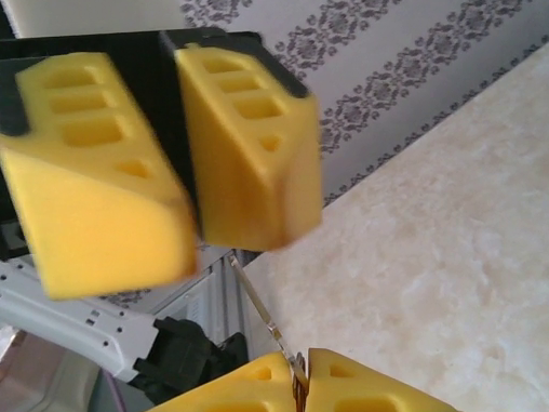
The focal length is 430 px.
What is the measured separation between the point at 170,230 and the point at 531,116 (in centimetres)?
59.7

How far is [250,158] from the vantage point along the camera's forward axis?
0.080 metres

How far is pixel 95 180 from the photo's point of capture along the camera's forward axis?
0.071m

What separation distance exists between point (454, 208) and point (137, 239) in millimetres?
508

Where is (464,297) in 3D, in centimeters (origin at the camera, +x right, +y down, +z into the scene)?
(19.5, 9.5, 42.7)

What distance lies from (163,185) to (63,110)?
0.034 metres

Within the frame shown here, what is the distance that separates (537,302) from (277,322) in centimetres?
32.6

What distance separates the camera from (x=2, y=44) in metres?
0.115

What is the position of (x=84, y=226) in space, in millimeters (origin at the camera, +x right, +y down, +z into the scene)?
(-33, 4, 75)

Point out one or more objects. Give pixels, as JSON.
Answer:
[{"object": "thin silvery key", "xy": [258, 300]}]

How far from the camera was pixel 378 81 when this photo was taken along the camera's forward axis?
0.689 m

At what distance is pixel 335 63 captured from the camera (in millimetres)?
666

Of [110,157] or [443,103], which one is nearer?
[110,157]

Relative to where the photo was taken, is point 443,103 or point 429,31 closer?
point 429,31

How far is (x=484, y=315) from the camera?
400 mm

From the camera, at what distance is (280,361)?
3.30 inches

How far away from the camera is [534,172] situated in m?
0.475

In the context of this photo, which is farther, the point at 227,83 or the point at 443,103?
the point at 443,103
